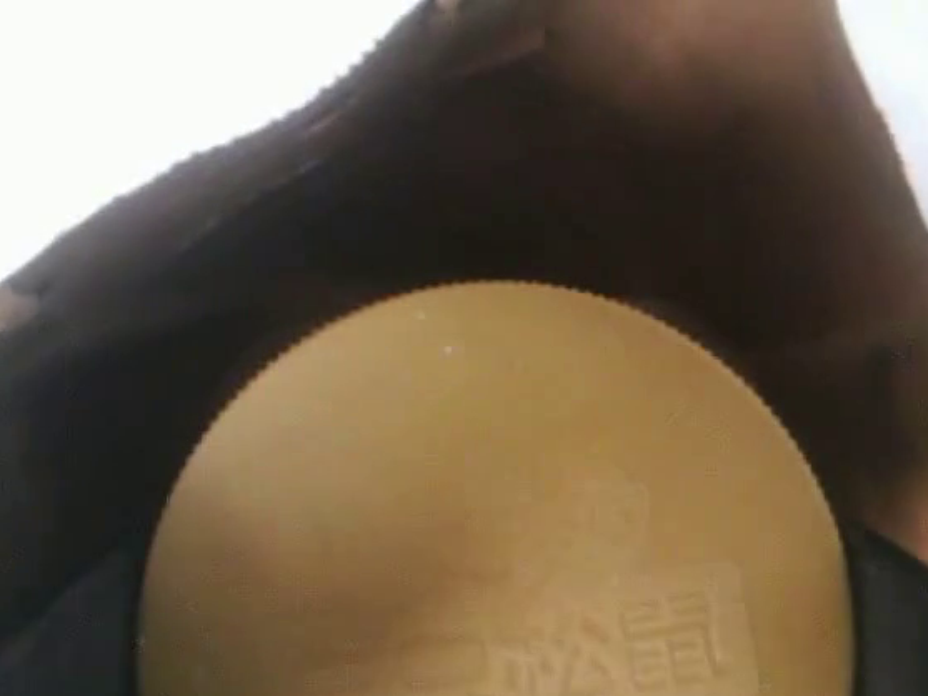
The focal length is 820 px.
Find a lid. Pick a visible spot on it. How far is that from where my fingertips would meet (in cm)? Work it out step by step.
Where the fingertips would meet: at (501, 581), depth ≈ 12.0 cm
Lid: at (492, 550), depth ≈ 10.2 cm
Forward = object depth − fingertip depth = 10.2 − 12.0 = -1.8 cm
Right of the fingertips ≈ -0.1 cm
Down from the fingertips ≈ -0.9 cm
Total distance = √(forward² + right² + down²) = √((-1.8)² + (-0.1)² + (-0.9)²) = 2.0 cm
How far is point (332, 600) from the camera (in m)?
0.100
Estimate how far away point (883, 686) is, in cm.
10.1
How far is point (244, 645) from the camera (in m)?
0.099
